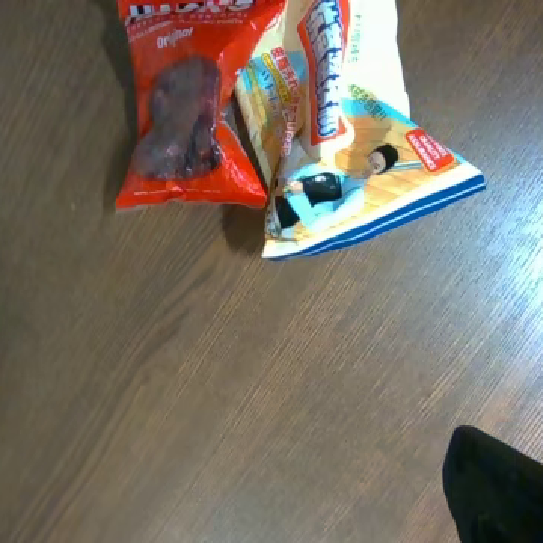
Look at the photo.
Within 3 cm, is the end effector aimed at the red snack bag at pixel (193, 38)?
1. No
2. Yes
1.
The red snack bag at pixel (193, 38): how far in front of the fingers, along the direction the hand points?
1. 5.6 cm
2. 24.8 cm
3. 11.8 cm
2.
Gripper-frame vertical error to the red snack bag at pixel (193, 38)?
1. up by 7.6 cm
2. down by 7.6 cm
1.
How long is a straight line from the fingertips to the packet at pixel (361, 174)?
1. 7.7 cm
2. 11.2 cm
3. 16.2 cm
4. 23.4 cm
4.
